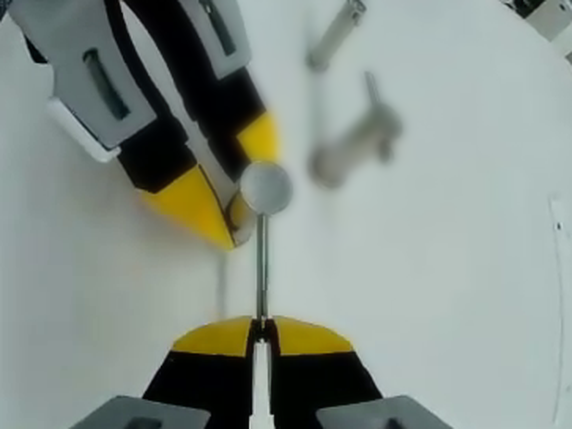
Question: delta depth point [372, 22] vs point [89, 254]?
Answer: Roughly 12.6 cm farther from the camera.

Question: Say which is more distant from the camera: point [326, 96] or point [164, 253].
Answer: That would be point [326, 96].

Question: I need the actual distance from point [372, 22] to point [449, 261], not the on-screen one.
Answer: I get 21.8 cm.

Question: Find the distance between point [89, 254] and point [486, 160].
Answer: Looks like 32.4 cm.

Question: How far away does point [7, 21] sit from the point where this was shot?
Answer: Somewhere near 14.2 cm.

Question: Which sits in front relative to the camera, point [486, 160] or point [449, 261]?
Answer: Point [449, 261], I think.

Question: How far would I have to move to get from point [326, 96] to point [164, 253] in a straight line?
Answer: ~14.7 cm

